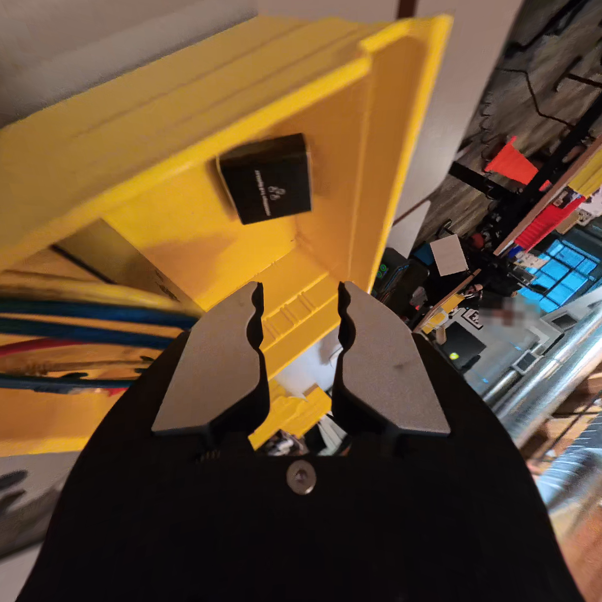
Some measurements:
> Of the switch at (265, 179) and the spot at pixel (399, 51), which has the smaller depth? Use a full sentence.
Of the spot at pixel (399, 51) and the switch at (265, 179), the one nearer the lens is the spot at pixel (399, 51).
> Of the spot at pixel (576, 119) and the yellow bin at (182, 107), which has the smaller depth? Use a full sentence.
Of the yellow bin at (182, 107) and the spot at pixel (576, 119), the one nearer the lens is the yellow bin at (182, 107).
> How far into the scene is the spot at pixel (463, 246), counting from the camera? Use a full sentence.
The spot at pixel (463, 246) has a depth from the camera of 351.0 centimeters.
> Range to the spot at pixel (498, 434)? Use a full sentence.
The camera is separated from the spot at pixel (498, 434) by 6.1 centimeters.
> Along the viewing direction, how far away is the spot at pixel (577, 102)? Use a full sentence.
From the viewpoint of this photo, the spot at pixel (577, 102) is 297.3 centimeters away.
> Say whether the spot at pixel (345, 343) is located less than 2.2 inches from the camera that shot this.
no
